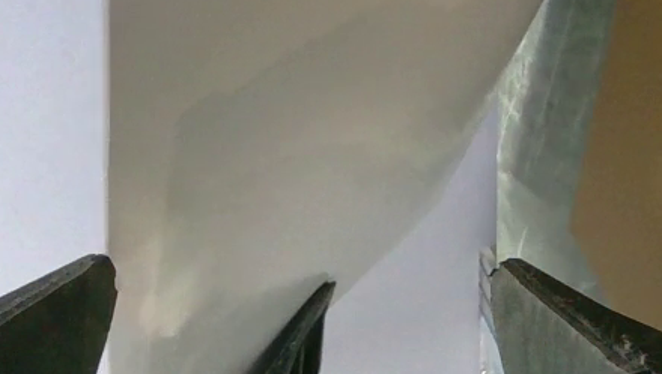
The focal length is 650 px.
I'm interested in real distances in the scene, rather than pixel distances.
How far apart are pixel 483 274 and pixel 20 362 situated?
0.551m

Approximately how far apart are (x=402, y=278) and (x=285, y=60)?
0.437 metres

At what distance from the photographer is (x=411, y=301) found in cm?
63.3

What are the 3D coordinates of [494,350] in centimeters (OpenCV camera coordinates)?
(15.4, 15.5, 61.5)

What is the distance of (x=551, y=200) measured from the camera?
16.50 inches

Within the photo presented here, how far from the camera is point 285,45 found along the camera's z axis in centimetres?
20.2

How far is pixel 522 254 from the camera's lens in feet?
1.638

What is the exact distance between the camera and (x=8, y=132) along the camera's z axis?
0.496 m

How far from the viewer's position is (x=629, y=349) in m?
0.089

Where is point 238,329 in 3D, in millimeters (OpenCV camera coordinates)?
(-45, 70, 317)

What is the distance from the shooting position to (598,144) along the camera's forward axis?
0.334 m

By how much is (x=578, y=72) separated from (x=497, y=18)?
0.108 meters

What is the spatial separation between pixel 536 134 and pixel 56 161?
0.361m

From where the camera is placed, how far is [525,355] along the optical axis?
0.123 meters

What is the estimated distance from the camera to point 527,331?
0.121 metres

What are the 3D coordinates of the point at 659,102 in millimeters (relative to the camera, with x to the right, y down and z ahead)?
(136, -35, 270)

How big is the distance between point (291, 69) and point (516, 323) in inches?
4.56

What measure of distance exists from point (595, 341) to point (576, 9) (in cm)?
28.4
